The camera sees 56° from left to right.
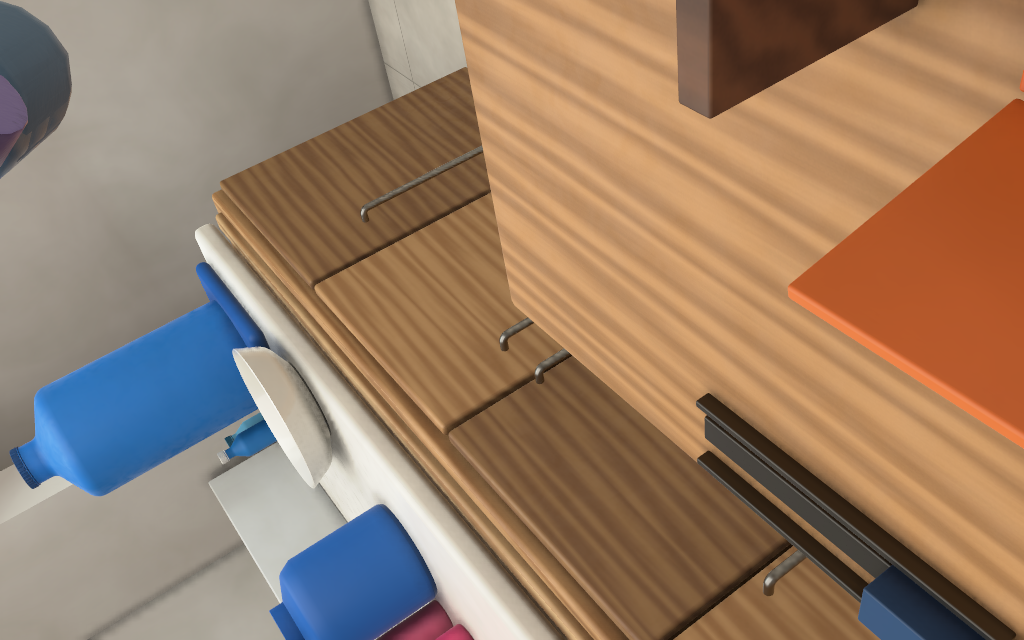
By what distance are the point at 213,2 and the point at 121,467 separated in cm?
143.0

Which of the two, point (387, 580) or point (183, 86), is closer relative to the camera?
point (387, 580)

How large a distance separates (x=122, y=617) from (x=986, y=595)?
2981 mm

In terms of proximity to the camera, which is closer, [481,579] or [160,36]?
[481,579]

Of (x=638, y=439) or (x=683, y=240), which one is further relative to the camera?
(x=638, y=439)

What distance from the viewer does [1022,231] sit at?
1.223 ft

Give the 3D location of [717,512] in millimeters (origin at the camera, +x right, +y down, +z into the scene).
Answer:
(325, 304, 1535)

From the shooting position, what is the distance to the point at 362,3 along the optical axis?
124.96 inches

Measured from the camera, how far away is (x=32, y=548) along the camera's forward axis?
9.038 feet

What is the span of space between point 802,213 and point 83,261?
2888 mm

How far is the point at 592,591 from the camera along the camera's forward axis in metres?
1.468

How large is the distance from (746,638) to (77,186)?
2.426m

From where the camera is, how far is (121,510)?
9.413 feet

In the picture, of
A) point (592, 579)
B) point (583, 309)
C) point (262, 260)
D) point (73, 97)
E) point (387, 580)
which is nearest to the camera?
point (583, 309)

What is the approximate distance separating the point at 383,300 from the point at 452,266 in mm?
167

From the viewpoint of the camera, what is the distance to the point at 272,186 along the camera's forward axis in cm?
240.5

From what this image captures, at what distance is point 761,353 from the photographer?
75.4cm

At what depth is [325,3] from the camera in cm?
310.0

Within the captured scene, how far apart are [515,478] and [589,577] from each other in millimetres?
231

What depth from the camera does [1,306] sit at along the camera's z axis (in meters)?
2.991

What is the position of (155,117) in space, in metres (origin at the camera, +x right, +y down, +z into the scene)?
(-1.090, -0.619, 2.969)

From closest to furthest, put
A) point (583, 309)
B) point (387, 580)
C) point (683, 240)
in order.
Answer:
point (683, 240) < point (583, 309) < point (387, 580)

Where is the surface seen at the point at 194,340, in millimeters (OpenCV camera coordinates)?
(-765, 49, 2340)
